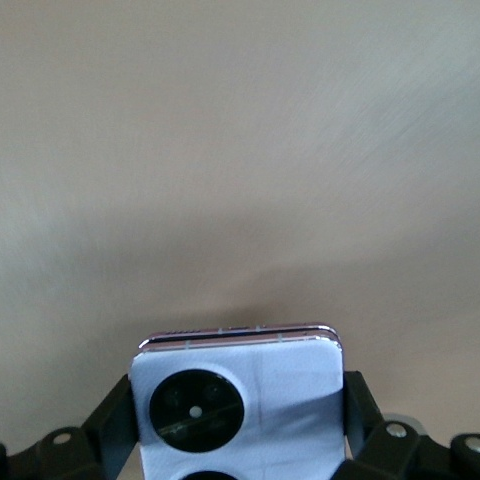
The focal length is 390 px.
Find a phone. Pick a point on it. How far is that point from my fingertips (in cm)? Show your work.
Where the fingertips would meet: pixel (243, 382), depth ≈ 16.4 cm
Phone: pixel (240, 402), depth ≈ 12.9 cm
Forward = object depth - fingertip depth = 12.9 - 16.4 = -3.5 cm
Right of the fingertips ≈ 0.1 cm
Down from the fingertips ≈ -0.6 cm
Distance = √(forward² + right² + down²) = √((-3.5)² + 0.1² + (-0.6)²) = 3.6 cm
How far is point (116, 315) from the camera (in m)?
0.213
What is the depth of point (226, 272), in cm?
21.2
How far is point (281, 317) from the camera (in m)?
0.216
